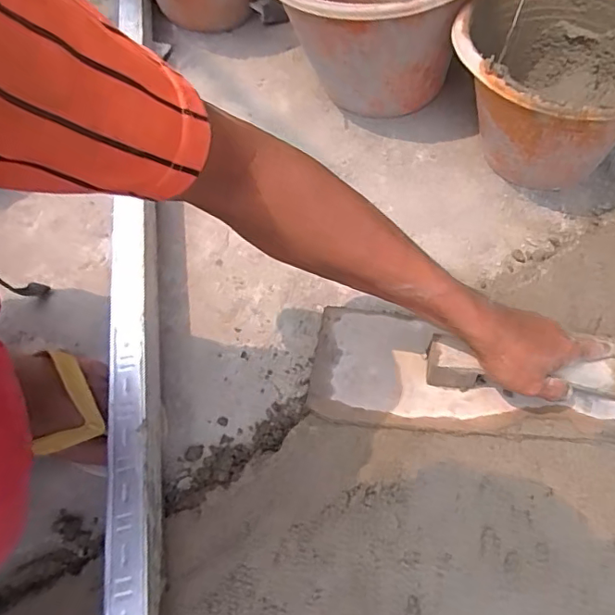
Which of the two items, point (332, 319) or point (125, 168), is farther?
point (332, 319)

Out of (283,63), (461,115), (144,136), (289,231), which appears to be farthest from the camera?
(283,63)

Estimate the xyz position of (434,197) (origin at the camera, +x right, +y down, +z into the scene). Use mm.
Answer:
(168, -143, 659)

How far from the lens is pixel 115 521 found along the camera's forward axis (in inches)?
18.15

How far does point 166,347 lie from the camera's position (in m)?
0.604

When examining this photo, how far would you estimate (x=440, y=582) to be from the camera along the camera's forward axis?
1.400 ft

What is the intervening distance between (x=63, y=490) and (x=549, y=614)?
1.507ft

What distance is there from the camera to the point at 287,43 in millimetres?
848

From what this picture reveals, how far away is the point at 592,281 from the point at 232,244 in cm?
42.1

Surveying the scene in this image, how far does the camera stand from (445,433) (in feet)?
1.578

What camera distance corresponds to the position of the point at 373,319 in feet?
1.779

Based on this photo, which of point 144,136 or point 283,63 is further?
point 283,63

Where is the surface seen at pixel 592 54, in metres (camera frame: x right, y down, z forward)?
(0.358, -0.319, 0.603)

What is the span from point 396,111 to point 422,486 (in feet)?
1.658

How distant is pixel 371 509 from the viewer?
464mm

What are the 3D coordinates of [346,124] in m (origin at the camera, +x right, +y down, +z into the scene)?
(0.059, -0.258, 0.731)

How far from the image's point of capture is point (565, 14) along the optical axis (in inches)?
23.59

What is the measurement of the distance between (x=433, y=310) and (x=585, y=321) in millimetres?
233

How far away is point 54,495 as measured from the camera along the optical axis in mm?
553

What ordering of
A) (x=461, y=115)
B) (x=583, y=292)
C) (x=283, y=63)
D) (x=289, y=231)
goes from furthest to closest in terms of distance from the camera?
(x=283, y=63) → (x=461, y=115) → (x=583, y=292) → (x=289, y=231)

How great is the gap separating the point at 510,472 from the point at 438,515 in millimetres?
77

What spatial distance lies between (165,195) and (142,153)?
0.036 meters
